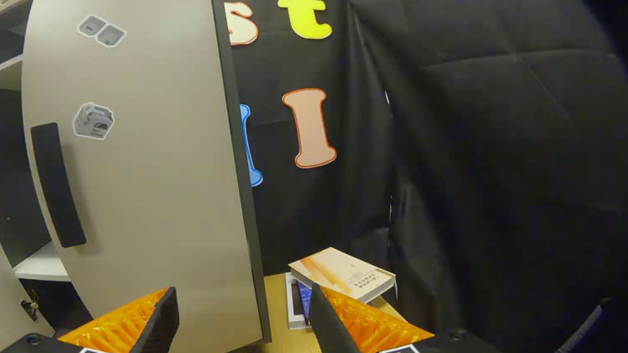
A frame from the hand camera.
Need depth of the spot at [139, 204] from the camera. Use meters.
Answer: About 0.251 m
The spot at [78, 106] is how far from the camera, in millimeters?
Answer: About 190 mm
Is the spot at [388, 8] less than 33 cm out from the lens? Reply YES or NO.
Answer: NO
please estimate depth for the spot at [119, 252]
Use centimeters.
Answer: About 24.1 cm
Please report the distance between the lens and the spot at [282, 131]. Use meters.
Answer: About 0.824 m
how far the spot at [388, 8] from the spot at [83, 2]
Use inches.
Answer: About 35.7 in
